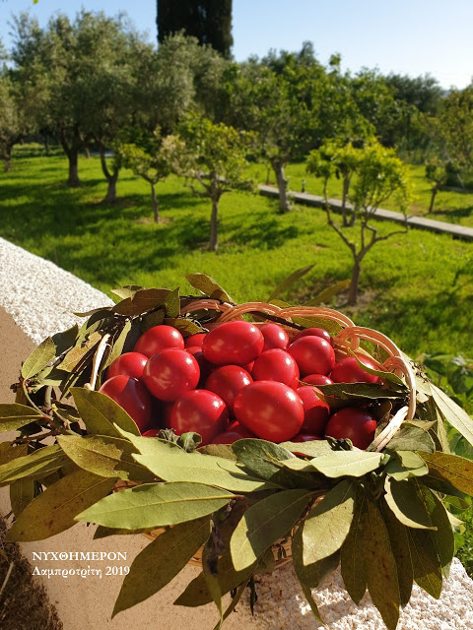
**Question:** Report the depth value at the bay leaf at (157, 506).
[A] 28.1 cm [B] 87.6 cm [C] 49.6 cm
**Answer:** C

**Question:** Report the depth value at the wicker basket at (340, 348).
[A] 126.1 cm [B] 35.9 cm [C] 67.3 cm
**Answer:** C

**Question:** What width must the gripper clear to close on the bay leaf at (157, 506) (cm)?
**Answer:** 2.9 cm.

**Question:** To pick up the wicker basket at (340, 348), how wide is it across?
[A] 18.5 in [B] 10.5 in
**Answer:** B

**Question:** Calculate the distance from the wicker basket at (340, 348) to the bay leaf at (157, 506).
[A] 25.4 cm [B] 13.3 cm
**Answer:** A

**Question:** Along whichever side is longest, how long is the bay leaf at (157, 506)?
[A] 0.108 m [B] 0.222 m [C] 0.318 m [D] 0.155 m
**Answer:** A

